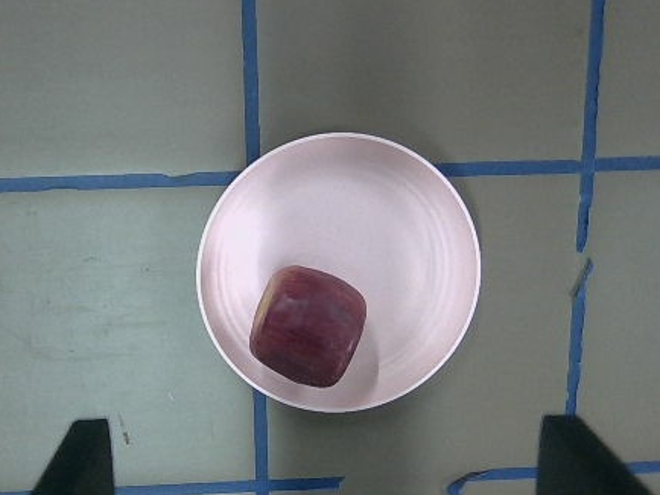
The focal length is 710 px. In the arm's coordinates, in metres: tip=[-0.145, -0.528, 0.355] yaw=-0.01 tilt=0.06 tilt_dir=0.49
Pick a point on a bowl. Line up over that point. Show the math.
Bowl: pixel (345, 204)
Where the gripper would land: (272, 229)
Offset right in the picture ≈ 0.052 m
Offset up in the picture ≈ 0.017 m
Picture right, in the arm's axes = (cos(yaw), sin(yaw)) = (cos(-0.01), sin(-0.01)) = (1.000, -0.010)
Picture up, in the arm's axes = (-sin(yaw), cos(yaw)) = (0.010, 1.000)
Move = offset right × picture right + offset up × picture up = 0.052 × (1.000, -0.010) + 0.017 × (0.010, 1.000) = (0.052, 0.016) m
Goal = tip + move = (-0.145, -0.528) + (0.052, 0.016) = (-0.093, -0.512) m
Length of the move = √(0.052² + 0.016²) = 0.054 m
Lined up before moving (within 0.02 m)? 0.054 ≥ 0.02, so no
